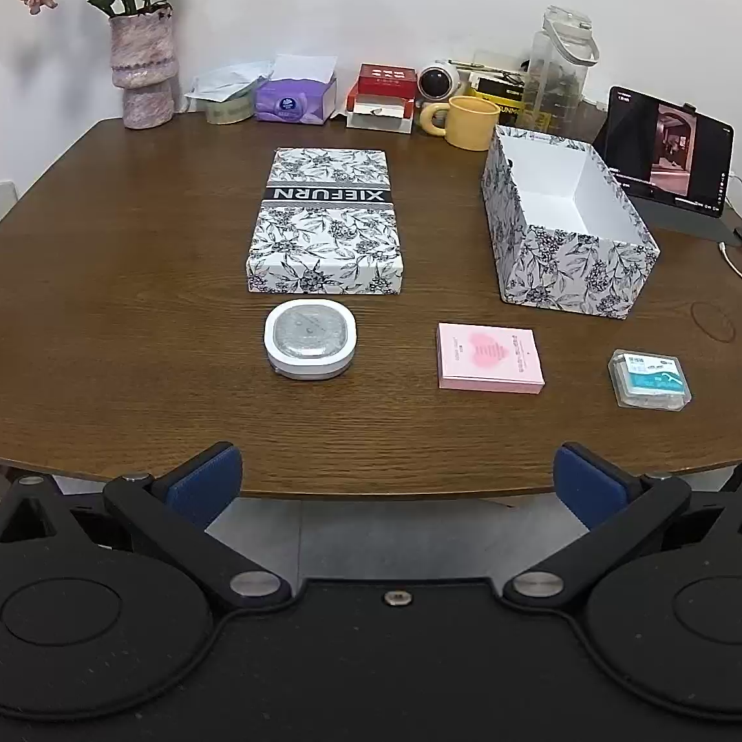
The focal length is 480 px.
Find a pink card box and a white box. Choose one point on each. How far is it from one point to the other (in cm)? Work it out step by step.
Pink card box: at (480, 358), depth ≈ 42.8 cm
White box: at (573, 244), depth ≈ 44.6 cm
Difference in the image plane ≈ 14.8 cm
Depth difference = 44.6 − 42.8 = 1.8 cm
Distance = √(difference in the image plane² + depth difference²) = √(14.8² + 1.8²) = 14.9 cm
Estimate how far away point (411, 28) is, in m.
0.78
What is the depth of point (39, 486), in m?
0.08
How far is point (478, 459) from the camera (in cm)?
37.6
